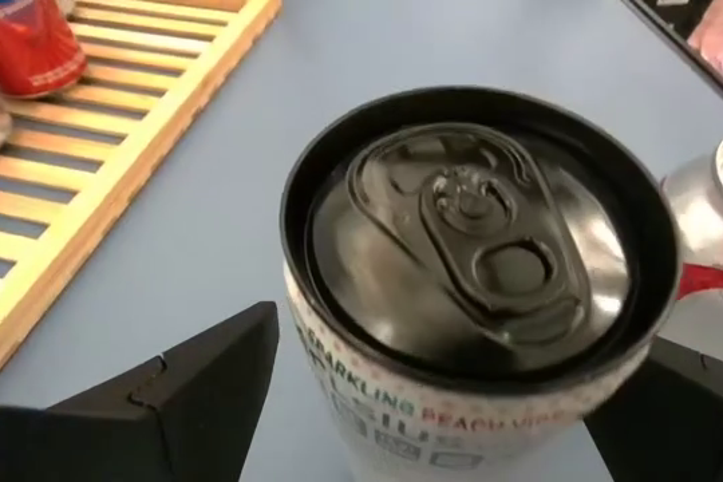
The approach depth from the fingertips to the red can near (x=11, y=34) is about 202 mm.
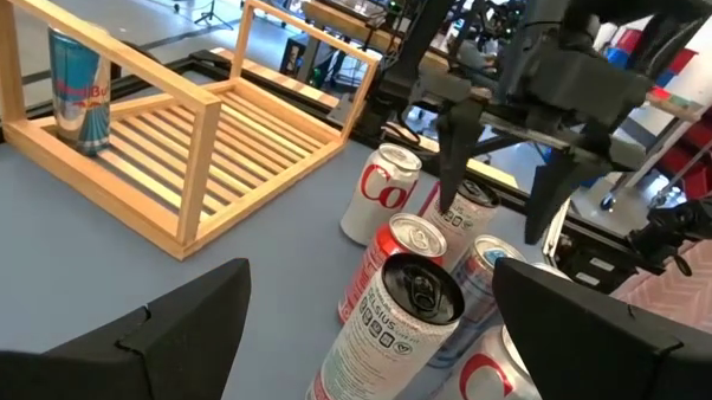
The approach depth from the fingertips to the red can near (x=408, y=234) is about 198 mm.
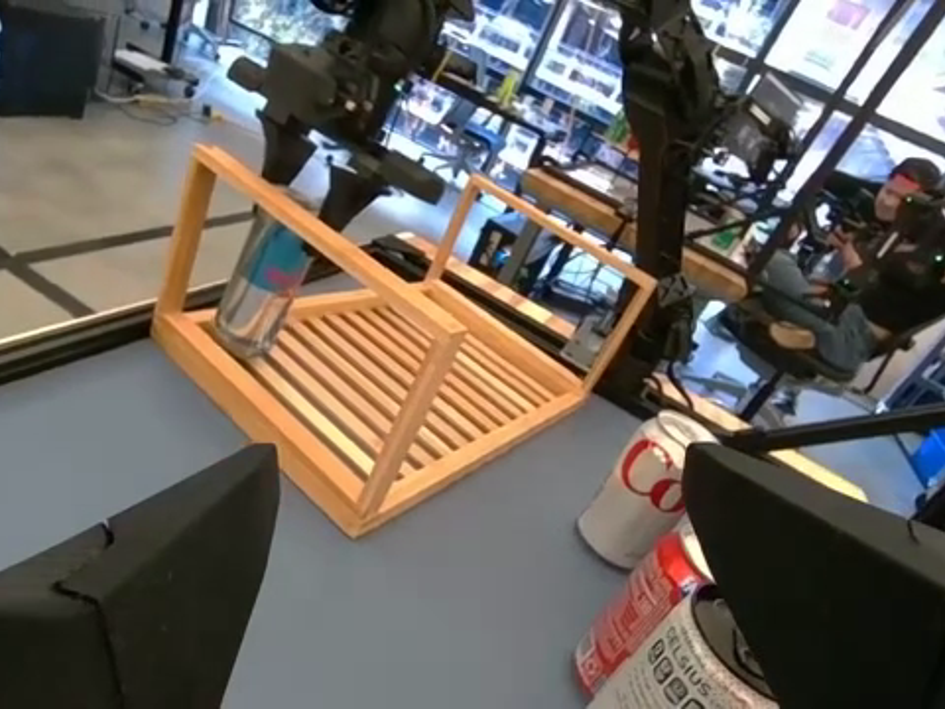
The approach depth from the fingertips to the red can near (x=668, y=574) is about 190 mm.
